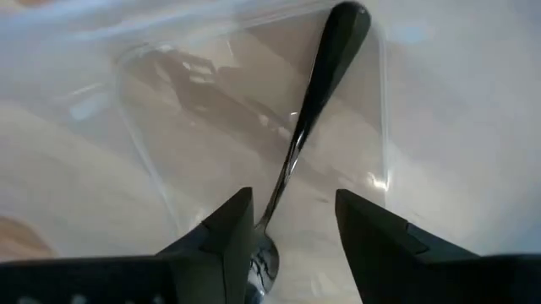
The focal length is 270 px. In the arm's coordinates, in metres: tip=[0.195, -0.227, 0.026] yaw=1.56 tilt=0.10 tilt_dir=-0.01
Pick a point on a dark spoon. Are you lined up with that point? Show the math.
Dark spoon: pixel (309, 110)
Spot straight below the gripper: (295, 154)
Error right in the image ≈ 0.005 m
Error up in the image ≈ 0.025 m
Image right, in the arm's axes = (cos(yaw), sin(yaw)) = (cos(1.56), sin(1.56)) = (0.011, 1.000)
Image up, in the arm's axes = (-sin(yaw), cos(yaw)) = (-1.000, 0.011)
Move = error right · image right + error up · image up = 0.005 · (0.011, 1.000) + 0.025 · (-1.000, 0.011) = (-0.025, 0.005) m
Goal = tip + move = (0.195, -0.227) + (-0.025, 0.005) = (0.170, -0.222) m
Length of the move = √((-0.025)² + 0.005²) = 0.025 m
Lined up (within 0.02 m)? 0.025 ≥ 0.02, so no
